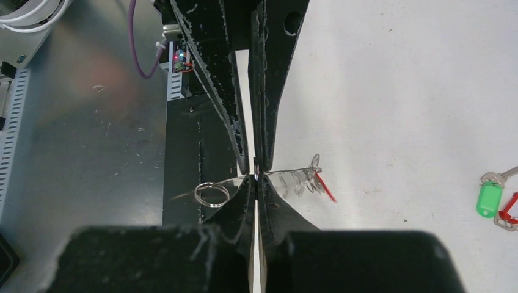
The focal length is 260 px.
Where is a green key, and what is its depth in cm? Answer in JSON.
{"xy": [490, 195], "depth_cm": 34.0}
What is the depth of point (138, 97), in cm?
49.7
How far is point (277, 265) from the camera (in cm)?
4.7
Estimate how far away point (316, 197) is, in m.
0.386
